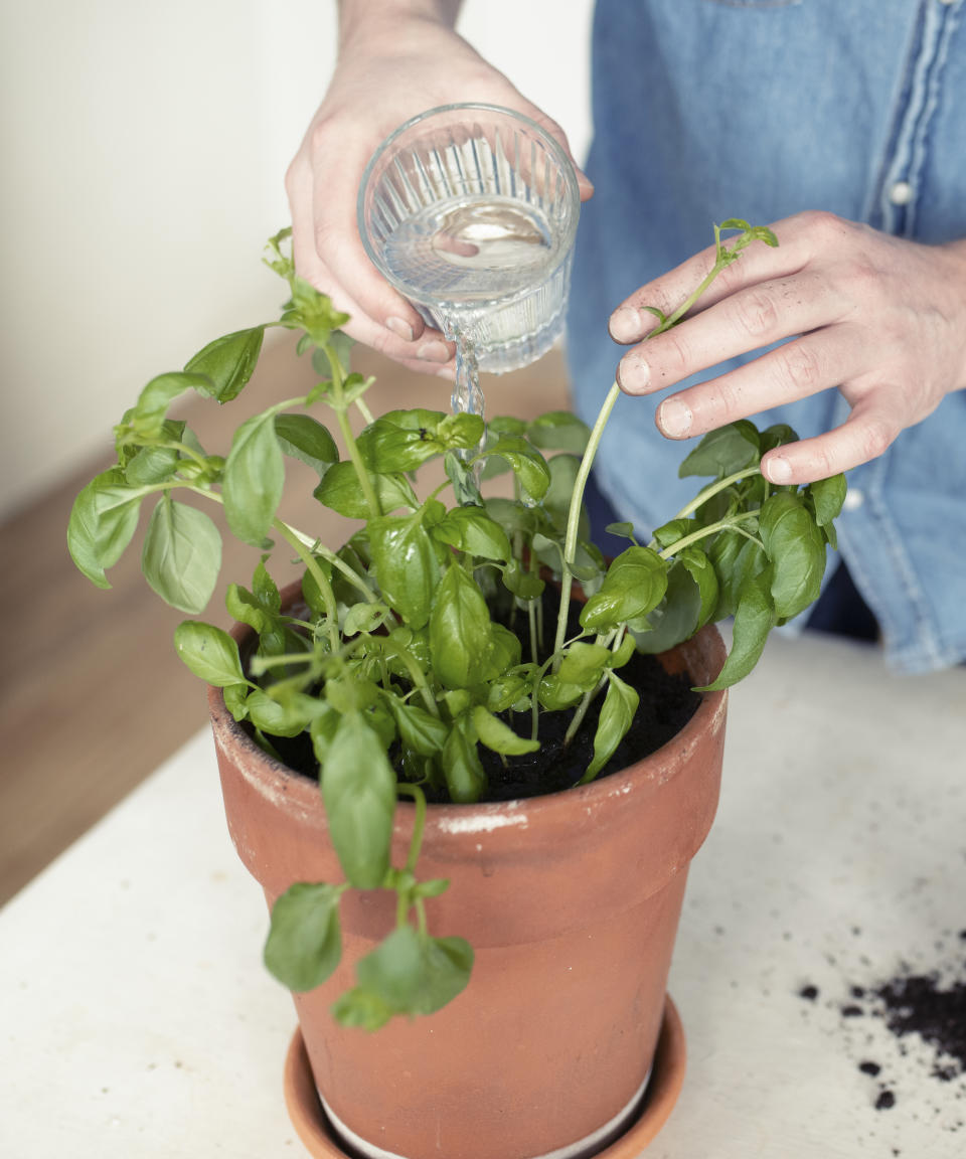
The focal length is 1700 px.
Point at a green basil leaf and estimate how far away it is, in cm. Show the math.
Pixel: (359, 802)
Opposite edges: (352, 711), (366, 888)
Apparent size = √((366 - 352)² + (888 - 711)²) = 178 px
Physical size ≈ 5.1 cm
Depth = focal length · physical size / apparent size = 1700 · 5.1 / 178 = 48.7 cm
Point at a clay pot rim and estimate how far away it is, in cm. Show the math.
Pixel: (496, 810)
Opposite edges: (243, 772), (722, 723)
Apparent size = √((722 - 243)² + (772 - 723)²) = 481 px
Physical size ≈ 15.7 cm
Depth = focal length · physical size / apparent size = 1700 · 15.7 / 481 = 55.5 cm
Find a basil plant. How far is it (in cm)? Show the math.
Pixel: (433, 603)
Opposite edges: (91, 580), (821, 562)
Apparent size = √((821 - 91)² + (580 - 562)²) = 730 px
Physical size ≈ 24.6 cm
Depth = focal length · physical size / apparent size = 1700 · 24.6 / 730 = 57.3 cm
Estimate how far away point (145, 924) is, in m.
0.769
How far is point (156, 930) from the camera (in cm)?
76.6
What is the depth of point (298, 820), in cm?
55.6
